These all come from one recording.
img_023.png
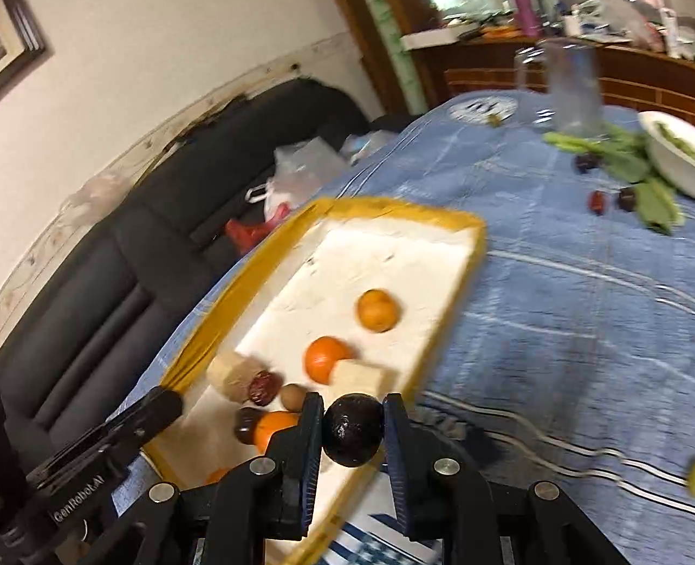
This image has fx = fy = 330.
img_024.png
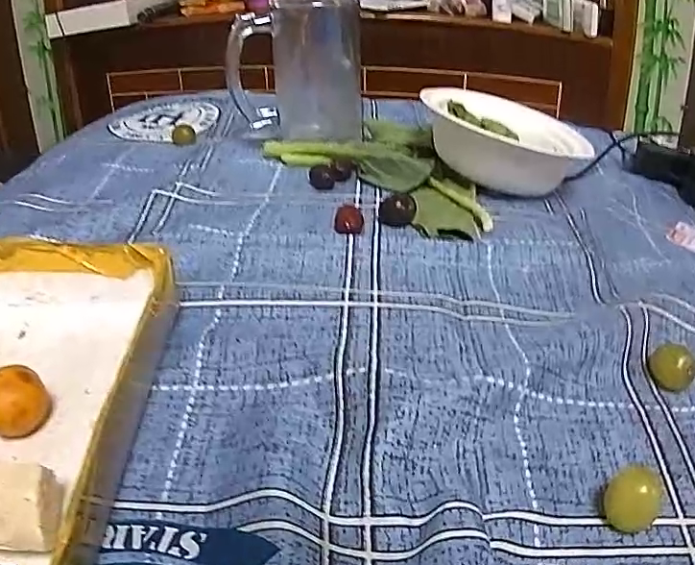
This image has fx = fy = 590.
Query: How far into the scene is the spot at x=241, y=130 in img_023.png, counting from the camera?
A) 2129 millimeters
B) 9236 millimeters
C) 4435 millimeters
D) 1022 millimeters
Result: D
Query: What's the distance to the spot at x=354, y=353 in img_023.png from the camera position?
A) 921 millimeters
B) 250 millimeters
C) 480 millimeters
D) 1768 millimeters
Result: B
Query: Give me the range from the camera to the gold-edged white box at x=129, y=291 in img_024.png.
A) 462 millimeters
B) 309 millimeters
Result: B
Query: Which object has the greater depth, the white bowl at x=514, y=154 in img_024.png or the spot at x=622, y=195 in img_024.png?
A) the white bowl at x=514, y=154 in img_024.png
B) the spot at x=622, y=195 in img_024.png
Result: B
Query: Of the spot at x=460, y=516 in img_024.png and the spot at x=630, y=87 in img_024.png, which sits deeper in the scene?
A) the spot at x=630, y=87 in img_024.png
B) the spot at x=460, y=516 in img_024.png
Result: A
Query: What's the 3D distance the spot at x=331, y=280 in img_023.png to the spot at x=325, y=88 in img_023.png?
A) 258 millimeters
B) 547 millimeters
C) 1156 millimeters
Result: C
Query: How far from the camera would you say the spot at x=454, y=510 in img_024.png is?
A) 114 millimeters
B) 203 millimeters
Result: B
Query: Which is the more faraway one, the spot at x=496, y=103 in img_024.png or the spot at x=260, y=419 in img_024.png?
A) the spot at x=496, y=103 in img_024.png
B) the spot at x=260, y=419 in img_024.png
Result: A
